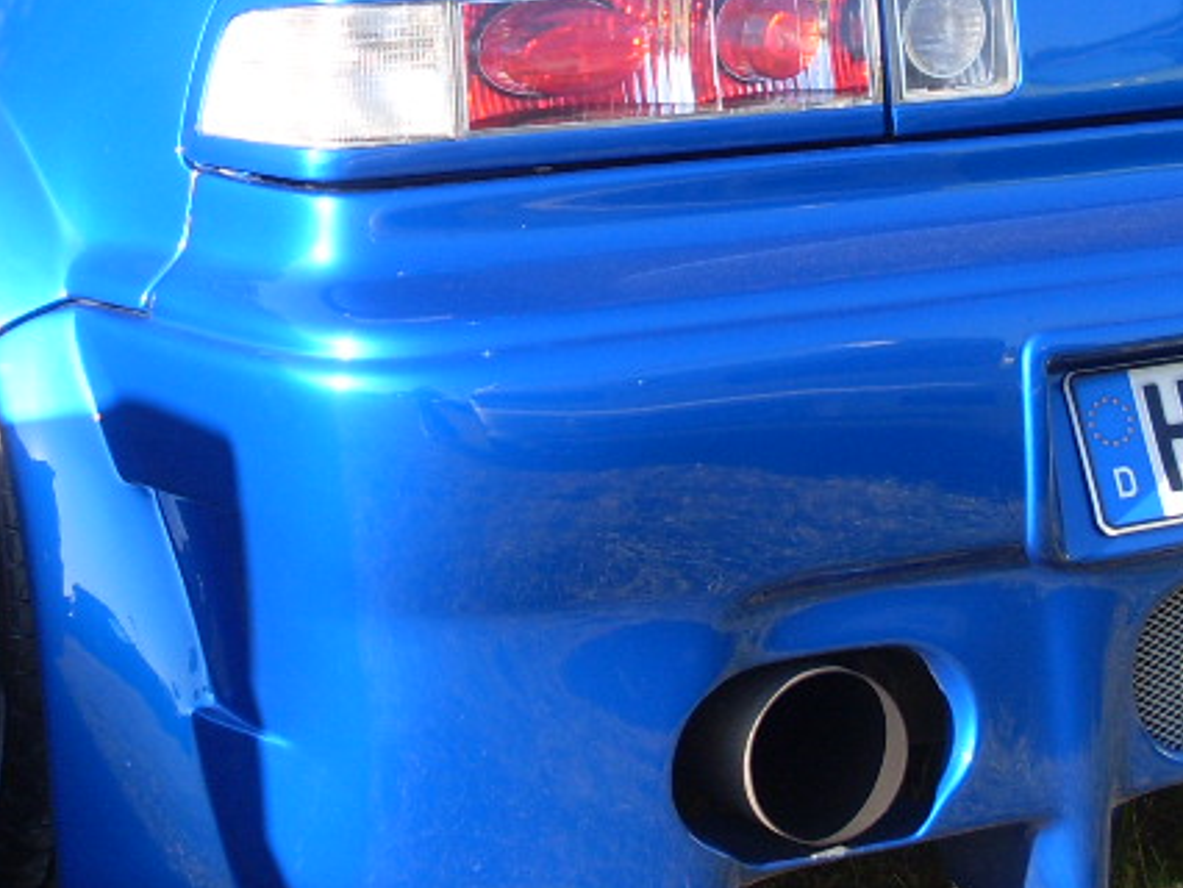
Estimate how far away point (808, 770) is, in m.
2.030
